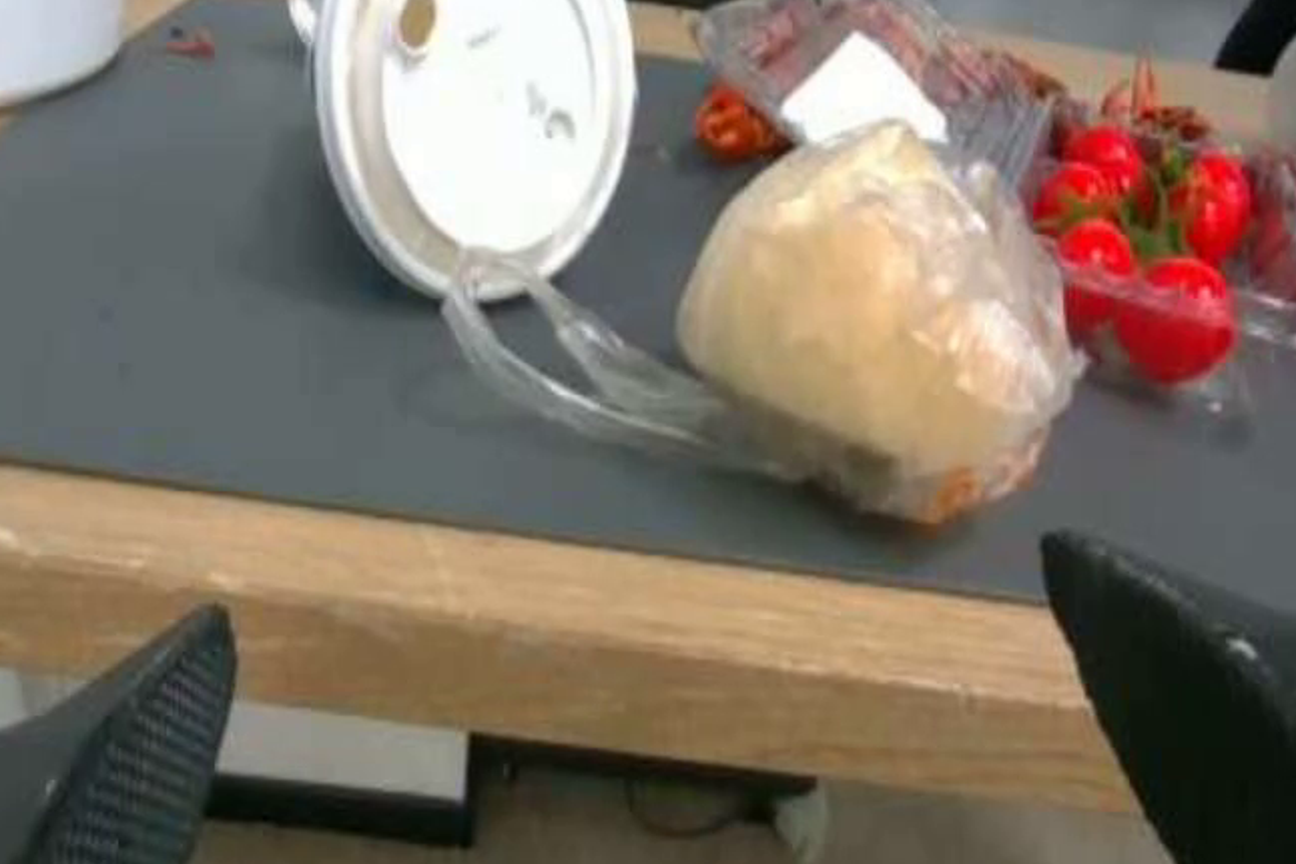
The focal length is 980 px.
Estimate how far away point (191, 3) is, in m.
0.506
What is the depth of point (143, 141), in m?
0.350
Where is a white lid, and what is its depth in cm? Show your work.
Position in the image: (474, 29)
Endpoints: (316, 90), (630, 45)
Size in pixels = √((630 − 316)² + (90 − 45)²) = 317 px
Physical size ≈ 8.7 cm
Distance from the camera = focal length × physical size / size in pixels = 980 × 8.7 / 317 = 26.9 cm
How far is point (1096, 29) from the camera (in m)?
2.635
